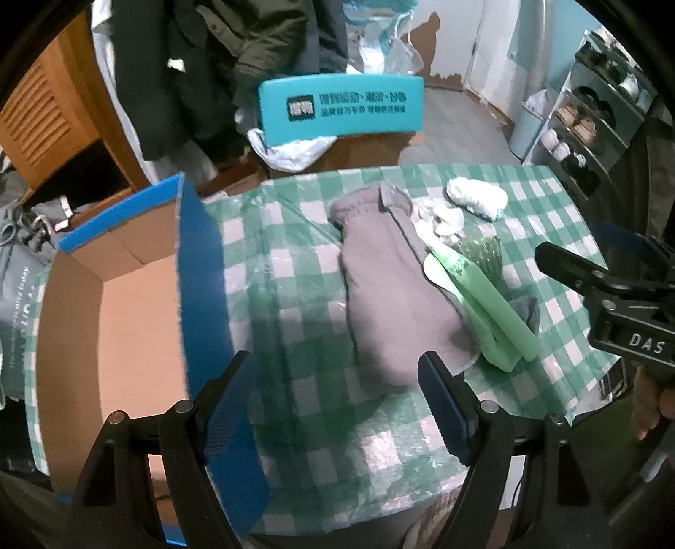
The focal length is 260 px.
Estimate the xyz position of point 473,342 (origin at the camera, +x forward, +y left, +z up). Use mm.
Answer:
(191, -114, -48)

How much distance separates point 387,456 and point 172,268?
1.057 feet

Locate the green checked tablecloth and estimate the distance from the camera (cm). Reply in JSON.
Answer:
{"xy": [304, 422], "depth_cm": 20.4}

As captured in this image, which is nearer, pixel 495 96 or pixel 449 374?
pixel 449 374

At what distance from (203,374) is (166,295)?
0.176 m

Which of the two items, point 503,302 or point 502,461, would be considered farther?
point 503,302

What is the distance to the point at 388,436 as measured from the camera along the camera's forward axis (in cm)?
20.7

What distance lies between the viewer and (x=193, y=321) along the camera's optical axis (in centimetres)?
15.8

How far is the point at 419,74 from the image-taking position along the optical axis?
3.908ft

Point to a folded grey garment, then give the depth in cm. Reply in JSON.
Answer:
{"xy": [388, 287], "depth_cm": 22.9}

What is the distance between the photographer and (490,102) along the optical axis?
3.872 feet

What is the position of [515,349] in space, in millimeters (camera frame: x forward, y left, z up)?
(222, -192, -70)

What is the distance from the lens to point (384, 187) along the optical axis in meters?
0.252

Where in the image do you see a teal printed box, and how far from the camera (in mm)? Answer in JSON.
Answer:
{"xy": [342, 106], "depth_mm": 414}

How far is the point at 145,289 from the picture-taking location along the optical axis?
270mm

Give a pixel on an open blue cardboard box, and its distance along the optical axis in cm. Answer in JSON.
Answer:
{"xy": [127, 321], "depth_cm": 25.1}

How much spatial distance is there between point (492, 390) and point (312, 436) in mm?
192

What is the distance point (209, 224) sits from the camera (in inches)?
10.02

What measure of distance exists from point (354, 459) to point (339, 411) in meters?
0.048

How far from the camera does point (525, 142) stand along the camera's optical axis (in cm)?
88.3

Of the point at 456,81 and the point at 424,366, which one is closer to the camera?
the point at 424,366
